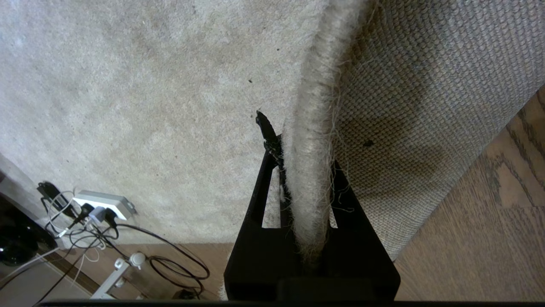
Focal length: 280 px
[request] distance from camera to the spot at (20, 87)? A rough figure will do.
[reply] 54 cm
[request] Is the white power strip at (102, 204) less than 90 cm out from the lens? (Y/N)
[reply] Y
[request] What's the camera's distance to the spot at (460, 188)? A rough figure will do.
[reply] 30 cm
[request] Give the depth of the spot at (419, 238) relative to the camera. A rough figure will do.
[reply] 37 cm
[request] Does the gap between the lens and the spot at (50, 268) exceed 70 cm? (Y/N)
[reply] Y
